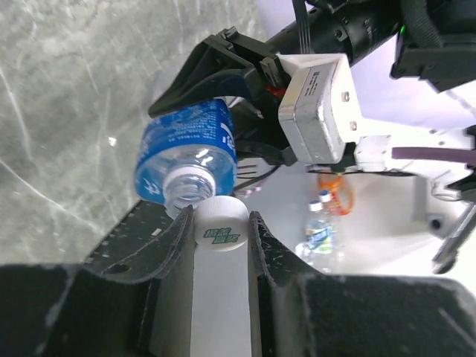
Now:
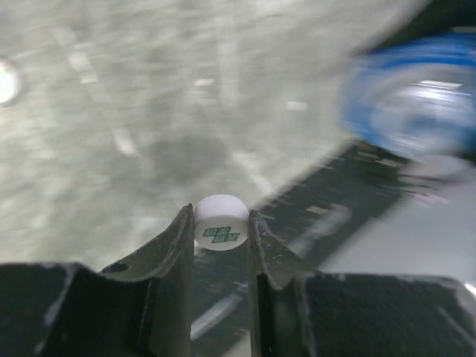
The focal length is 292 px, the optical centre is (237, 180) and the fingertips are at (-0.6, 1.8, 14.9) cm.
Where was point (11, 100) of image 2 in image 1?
out of view
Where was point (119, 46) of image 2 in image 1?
out of view
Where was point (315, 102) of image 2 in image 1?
[125, 136]
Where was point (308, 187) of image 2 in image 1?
[138, 215]
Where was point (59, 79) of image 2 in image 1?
out of view
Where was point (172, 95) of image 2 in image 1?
out of view
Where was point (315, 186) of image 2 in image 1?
[148, 212]
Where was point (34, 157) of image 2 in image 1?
out of view
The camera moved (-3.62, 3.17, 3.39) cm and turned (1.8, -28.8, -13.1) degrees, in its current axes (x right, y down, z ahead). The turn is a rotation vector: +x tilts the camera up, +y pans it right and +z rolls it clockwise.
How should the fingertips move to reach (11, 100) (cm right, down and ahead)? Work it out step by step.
Match in image 1: out of view, so can't triangulate
Depth ≈ 19.7 cm
Right of the camera ≈ -15.4 cm
Down from the camera ≈ -5.4 cm
Offset = (right, down, depth) − fingertips = (-15.4, -5.4, 19.7) − (-0.6, 1.8, 14.9) = (-14.8, -7.2, 4.8) cm
Between the fingers? no
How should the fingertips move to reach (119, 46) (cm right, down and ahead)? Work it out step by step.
Match in image 1: out of view, so can't triangulate
Depth ≈ 22.3 cm
Right of the camera = (x − centre x) × depth ÷ focal length = (119 − 237) × 22.3 ÷ 292 = -9.0 cm
Down from the camera = (y − centre y) × depth ÷ focal length = (46 − 180) × 22.3 ÷ 292 = -10.2 cm
Offset = (right, down, depth) − fingertips = (-9.0, -10.2, 22.3) − (-0.6, 1.8, 14.9) = (-8.4, -12.0, 7.4) cm
Between the fingers? no
